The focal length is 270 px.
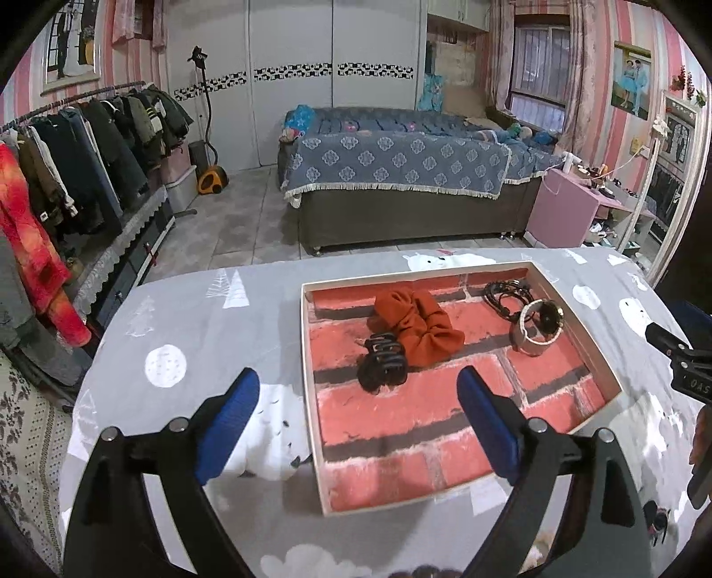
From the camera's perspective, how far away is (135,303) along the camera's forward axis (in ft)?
1.021

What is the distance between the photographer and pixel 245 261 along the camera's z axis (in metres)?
1.638

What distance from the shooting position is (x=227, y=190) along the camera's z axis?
254.1 centimetres

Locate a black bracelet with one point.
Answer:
[509,291]

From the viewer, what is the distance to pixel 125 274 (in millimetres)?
1267

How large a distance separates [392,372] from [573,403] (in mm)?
220

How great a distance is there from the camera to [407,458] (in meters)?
0.198

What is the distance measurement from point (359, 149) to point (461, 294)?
1.145 meters

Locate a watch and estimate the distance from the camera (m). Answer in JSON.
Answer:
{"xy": [536, 327], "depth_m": 0.298}

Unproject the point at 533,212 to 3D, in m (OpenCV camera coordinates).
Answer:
(1.322, -0.592, 1.679)

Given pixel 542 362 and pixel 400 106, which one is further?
pixel 400 106

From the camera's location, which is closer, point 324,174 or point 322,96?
point 324,174

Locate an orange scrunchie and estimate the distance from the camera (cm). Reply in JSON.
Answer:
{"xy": [421, 327], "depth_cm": 27.1}

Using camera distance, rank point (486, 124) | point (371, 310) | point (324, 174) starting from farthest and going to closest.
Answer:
point (486, 124), point (324, 174), point (371, 310)

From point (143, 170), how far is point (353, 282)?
6.499 ft

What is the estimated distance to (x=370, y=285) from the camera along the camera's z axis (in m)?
0.325

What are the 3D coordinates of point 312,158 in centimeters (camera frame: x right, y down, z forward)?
(-21.3, -65.0, 120.8)

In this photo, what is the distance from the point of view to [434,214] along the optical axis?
1.575 m

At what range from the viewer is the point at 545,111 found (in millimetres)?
1986

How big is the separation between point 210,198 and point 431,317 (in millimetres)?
2835
